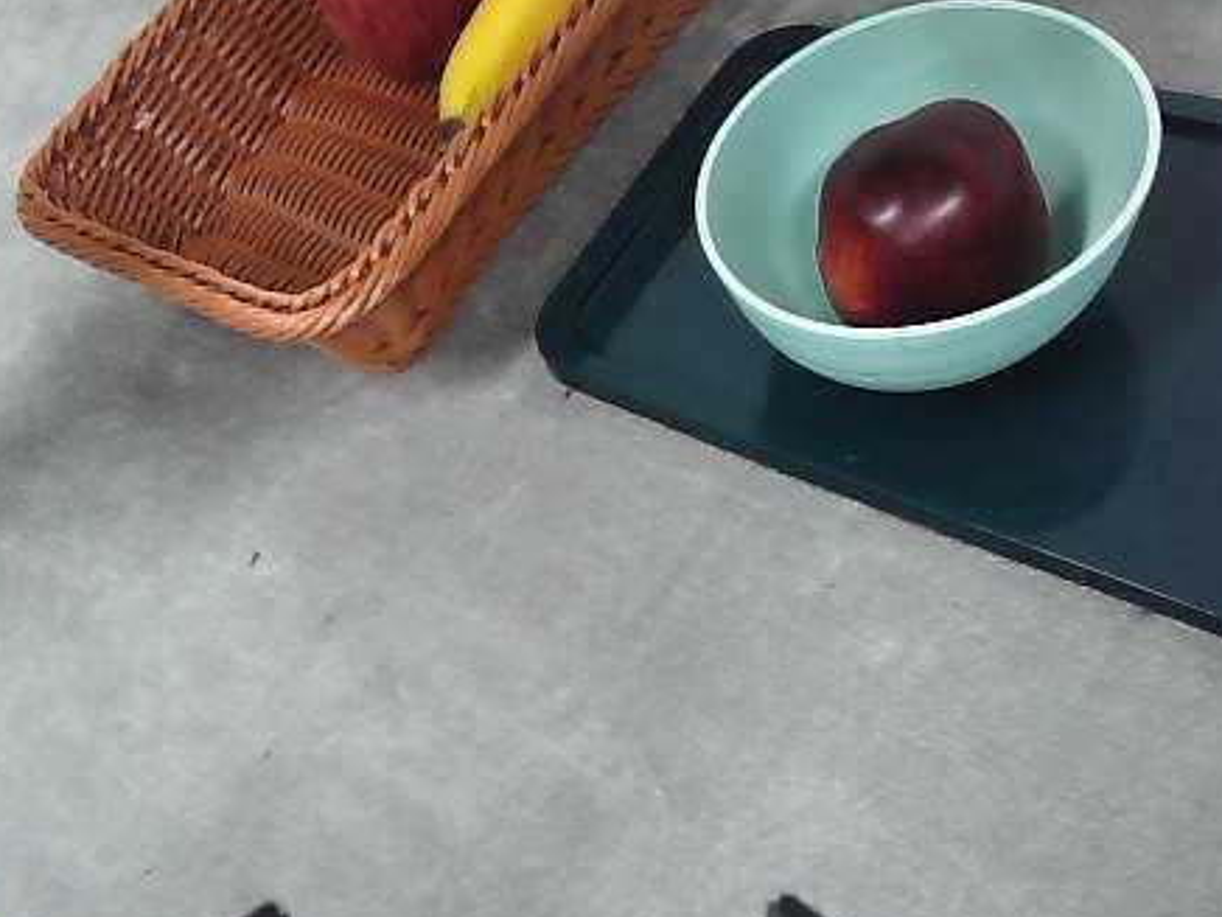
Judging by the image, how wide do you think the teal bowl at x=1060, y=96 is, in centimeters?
Probably around 11.8 centimeters.
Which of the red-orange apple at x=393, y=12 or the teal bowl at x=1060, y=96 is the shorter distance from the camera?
The closer one is the teal bowl.
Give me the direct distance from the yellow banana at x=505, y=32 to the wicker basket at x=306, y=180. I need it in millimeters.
It's about 109 millimeters.
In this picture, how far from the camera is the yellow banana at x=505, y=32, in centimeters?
It's roughly 44.5 centimeters from the lens.
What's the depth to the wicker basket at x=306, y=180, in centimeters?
Looks like 51.2 centimeters.
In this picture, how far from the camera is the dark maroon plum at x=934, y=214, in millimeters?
Maybe 339 millimeters.
